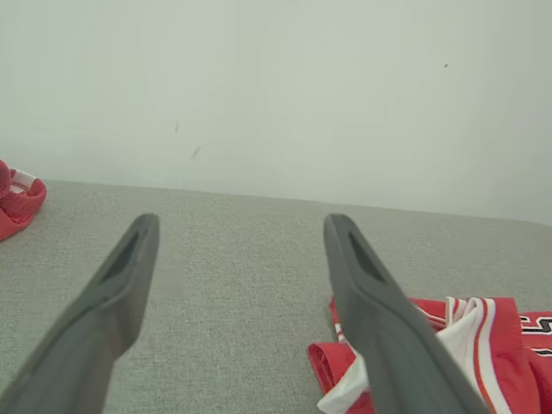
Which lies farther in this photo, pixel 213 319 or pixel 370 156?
pixel 370 156

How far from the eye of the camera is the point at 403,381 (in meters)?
0.066

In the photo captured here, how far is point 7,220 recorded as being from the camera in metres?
0.311

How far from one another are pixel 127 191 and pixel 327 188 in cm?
35.5

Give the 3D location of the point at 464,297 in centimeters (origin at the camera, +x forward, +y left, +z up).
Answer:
(40.1, -17.5, -8.4)

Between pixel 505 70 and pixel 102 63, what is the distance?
2.056 feet

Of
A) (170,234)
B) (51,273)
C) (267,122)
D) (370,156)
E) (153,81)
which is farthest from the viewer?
(370,156)

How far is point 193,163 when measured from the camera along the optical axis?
60.7cm

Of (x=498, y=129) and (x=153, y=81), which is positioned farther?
(x=498, y=129)

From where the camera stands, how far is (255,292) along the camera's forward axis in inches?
12.90

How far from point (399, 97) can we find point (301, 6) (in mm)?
213

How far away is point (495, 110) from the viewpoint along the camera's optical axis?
2.410 feet

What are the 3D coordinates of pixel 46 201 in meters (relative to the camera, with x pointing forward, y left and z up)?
(0.381, 0.221, 0.005)

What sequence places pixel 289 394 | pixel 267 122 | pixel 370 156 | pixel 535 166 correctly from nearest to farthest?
pixel 289 394 < pixel 267 122 < pixel 370 156 < pixel 535 166

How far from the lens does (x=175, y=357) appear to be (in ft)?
0.832

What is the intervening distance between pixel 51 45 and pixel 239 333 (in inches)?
16.96

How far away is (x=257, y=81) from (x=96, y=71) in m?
0.216

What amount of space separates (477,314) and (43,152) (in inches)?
21.05

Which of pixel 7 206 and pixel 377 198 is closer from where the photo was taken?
pixel 7 206

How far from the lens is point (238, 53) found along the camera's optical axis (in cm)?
56.5

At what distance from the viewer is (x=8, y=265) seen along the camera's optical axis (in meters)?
0.286

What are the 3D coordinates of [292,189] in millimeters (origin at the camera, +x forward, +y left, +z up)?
(677, -26, 29)

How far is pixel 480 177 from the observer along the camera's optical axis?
78.7cm
